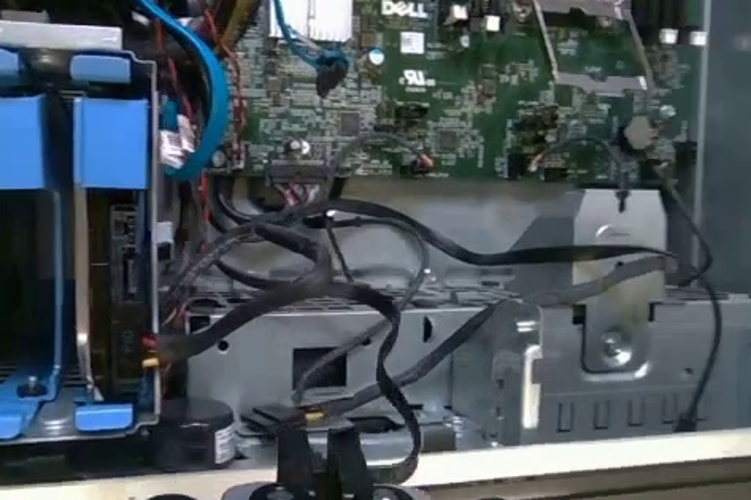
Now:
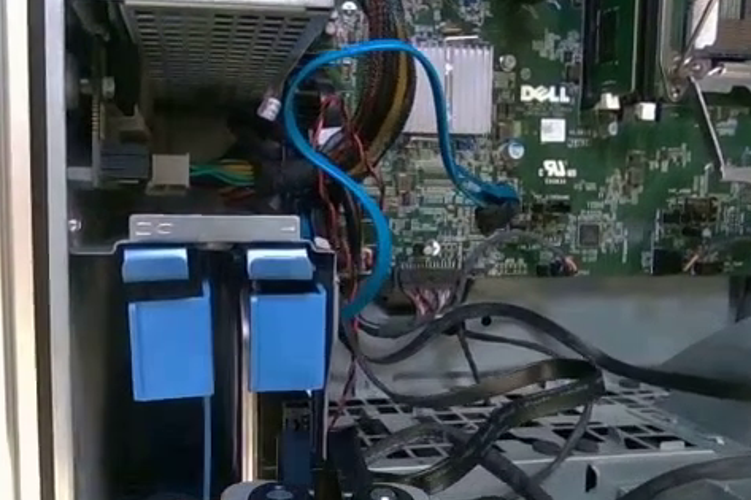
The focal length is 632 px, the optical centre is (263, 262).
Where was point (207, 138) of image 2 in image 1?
hidden
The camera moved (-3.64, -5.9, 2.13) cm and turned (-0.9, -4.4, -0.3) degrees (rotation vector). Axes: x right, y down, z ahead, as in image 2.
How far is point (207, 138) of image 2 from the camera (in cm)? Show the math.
Match in image 1: hidden, so can't triangulate
Depth ≈ 28.3 cm
